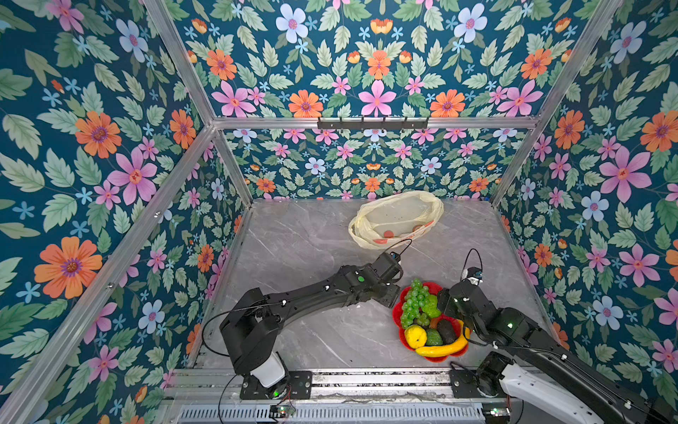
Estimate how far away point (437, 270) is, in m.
1.002
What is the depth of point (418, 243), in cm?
107.9
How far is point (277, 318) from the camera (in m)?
0.445
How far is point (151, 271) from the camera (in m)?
0.714
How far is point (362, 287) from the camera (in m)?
0.571
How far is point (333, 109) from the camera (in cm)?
92.3
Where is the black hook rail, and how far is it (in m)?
(362, 124), 0.942 m
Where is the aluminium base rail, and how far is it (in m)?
(382, 386), 0.766 m
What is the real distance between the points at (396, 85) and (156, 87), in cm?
70.6
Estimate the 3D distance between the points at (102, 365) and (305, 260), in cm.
60.1
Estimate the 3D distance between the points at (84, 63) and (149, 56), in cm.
19.9
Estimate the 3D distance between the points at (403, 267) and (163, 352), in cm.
80.8
